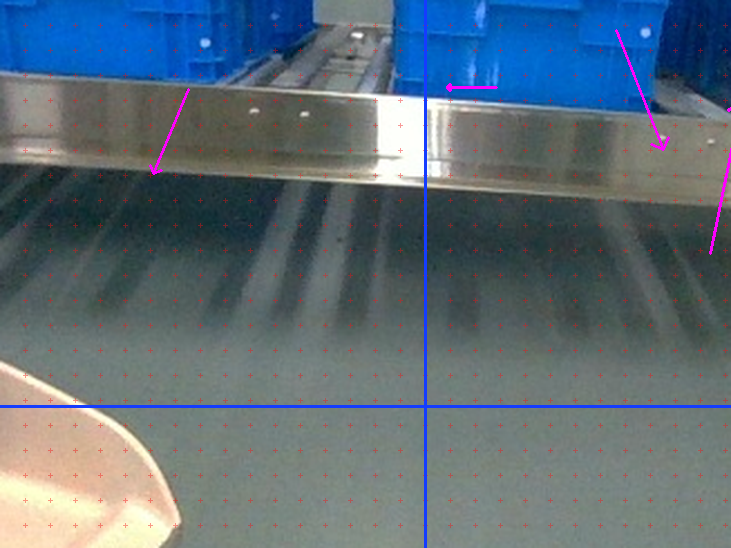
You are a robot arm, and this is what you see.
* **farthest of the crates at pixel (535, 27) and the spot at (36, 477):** The crates at pixel (535, 27).
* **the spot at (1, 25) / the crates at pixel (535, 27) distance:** 64 cm.
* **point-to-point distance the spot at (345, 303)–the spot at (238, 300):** 15 cm.
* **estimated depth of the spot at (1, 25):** 114 cm.
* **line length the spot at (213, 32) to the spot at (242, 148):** 15 cm.
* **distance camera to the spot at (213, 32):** 115 cm.
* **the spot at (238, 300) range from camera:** 126 cm.
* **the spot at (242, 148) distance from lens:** 113 cm.
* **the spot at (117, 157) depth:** 114 cm.
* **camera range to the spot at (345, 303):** 127 cm.
